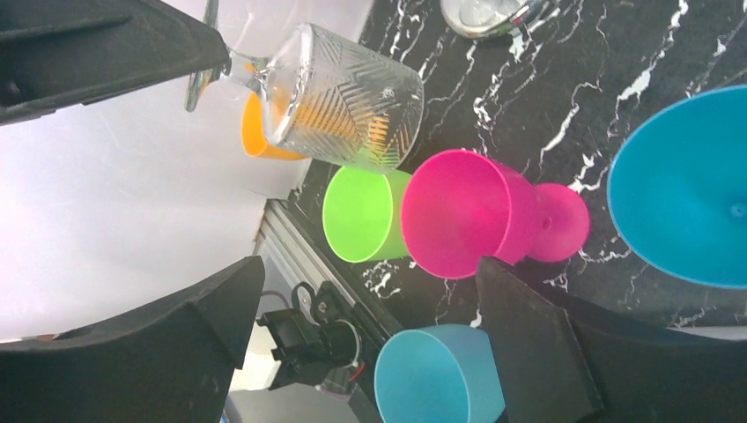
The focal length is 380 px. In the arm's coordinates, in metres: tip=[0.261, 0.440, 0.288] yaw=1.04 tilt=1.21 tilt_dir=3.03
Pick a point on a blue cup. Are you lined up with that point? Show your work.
Blue cup: at (677, 174)
Spot straight below the gripper: (591, 266)
Gap right in the picture ~ 0.080 m
Gap up in the picture ~ 0.051 m
Picture right, in the arm's axes = (cos(yaw), sin(yaw)) = (cos(1.04), sin(1.04)) = (0.506, 0.862)
Picture up, in the arm's axes = (-sin(yaw), cos(yaw)) = (-0.862, 0.506)
Move = gap right * picture right + gap up * picture up = 0.080 * (0.506, 0.862) + 0.051 * (-0.862, 0.506) = (-0.003, 0.095) m
Target = tip + move = (0.261, 0.440) + (-0.003, 0.095) = (0.258, 0.535) m
Distance to move = sqrt((-0.003)**2 + 0.095**2) = 0.095 m
Lined up (within 0.02 m)? 0.095 >= 0.02, so no
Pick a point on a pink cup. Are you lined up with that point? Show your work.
Pink cup: at (478, 213)
Spot straight below the gripper: (591, 266)
Gap right in the picture ~ -0.055 m
Gap up in the picture ~ 0.044 m
Picture right, in the arm's axes = (cos(yaw), sin(yaw)) = (cos(1.04), sin(1.04)) = (0.506, 0.862)
Picture up, in the arm's axes = (-sin(yaw), cos(yaw)) = (-0.862, 0.506)
Move = gap right * picture right + gap up * picture up = -0.055 * (0.506, 0.862) + 0.044 * (-0.862, 0.506) = (-0.066, -0.025) m
Target = tip + move = (0.261, 0.440) + (-0.066, -0.025) = (0.195, 0.415) m
Distance to move = sqrt((-0.066)**2 + (-0.025)**2) = 0.071 m
Lined up (within 0.02 m)? 0.071 >= 0.02, so no
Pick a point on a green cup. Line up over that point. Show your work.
Green cup: at (364, 194)
Spot straight below the gripper: (591, 266)
Gap right in the picture ~ -0.138 m
Gap up in the picture ~ 0.066 m
Picture right, in the arm's axes = (cos(yaw), sin(yaw)) = (cos(1.04), sin(1.04)) = (0.506, 0.862)
Picture up, in the arm's axes = (-sin(yaw), cos(yaw)) = (-0.862, 0.506)
Move = gap right * picture right + gap up * picture up = -0.138 * (0.506, 0.862) + 0.066 * (-0.862, 0.506) = (-0.127, -0.086) m
Target = tip + move = (0.261, 0.440) + (-0.127, -0.086) = (0.134, 0.354) m
Distance to move = sqrt((-0.127)**2 + (-0.086)**2) = 0.153 m
Lined up before moving (within 0.02 m)? 0.153 >= 0.02, so no
